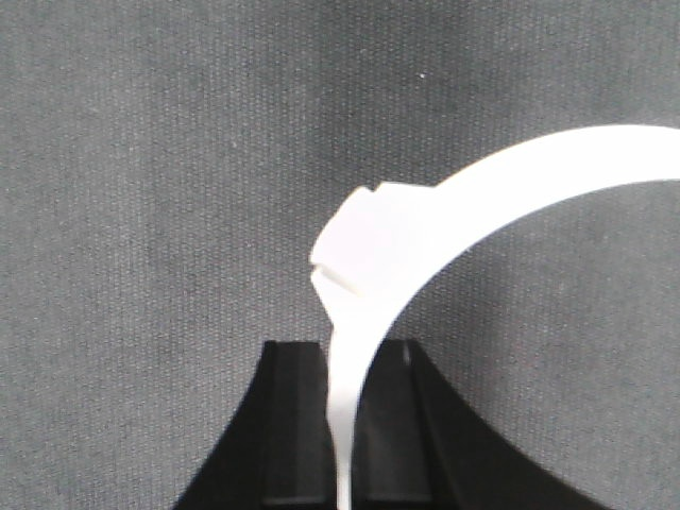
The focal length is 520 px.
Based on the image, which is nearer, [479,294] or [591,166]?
[591,166]

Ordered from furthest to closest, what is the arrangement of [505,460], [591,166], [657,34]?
1. [657,34]
2. [591,166]
3. [505,460]

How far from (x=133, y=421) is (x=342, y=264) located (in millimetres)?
145

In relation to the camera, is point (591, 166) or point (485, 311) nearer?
point (591, 166)

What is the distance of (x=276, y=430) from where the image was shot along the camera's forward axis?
87 mm

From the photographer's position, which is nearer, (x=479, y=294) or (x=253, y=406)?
(x=253, y=406)

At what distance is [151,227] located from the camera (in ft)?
0.64

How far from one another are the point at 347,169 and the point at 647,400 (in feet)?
0.46

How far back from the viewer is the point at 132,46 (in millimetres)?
188

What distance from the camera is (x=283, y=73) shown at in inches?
7.28

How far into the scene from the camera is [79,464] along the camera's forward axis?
20.4cm

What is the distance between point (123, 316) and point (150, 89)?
0.08m

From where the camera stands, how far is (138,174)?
193mm

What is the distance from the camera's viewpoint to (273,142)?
0.19 meters

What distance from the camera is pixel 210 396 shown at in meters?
0.20

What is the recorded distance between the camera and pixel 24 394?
20.3 centimetres

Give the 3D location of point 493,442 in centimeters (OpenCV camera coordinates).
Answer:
(2.3, 3.1, 7.9)

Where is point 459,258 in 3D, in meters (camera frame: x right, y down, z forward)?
(0.043, 0.008, 0.190)

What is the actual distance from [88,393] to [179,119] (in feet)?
0.36

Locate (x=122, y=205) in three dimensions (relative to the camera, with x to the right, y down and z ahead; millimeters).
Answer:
(-80, -12, 194)

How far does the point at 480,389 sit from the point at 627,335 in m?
0.06

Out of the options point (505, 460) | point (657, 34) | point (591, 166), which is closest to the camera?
point (505, 460)

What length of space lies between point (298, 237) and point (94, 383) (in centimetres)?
9.6
